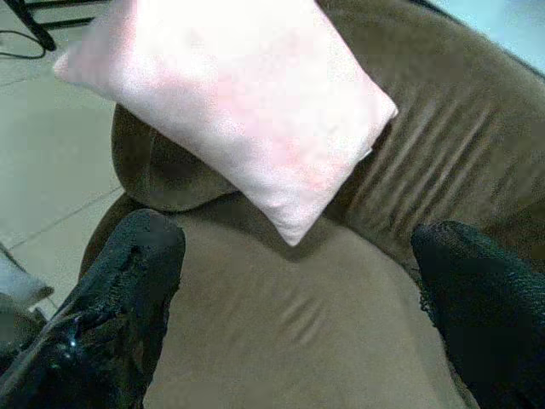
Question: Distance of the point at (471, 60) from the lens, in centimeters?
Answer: Close to 54.2 cm.

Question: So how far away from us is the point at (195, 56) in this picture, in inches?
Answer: It's roughly 14.3 in from the lens.

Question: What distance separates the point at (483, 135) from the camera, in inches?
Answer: Somewhere near 21.5 in.

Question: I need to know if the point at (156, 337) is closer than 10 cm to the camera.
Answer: Yes.

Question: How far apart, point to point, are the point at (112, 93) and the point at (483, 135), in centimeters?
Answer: Approximately 53.7 cm.

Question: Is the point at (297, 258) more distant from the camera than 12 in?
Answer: Yes.

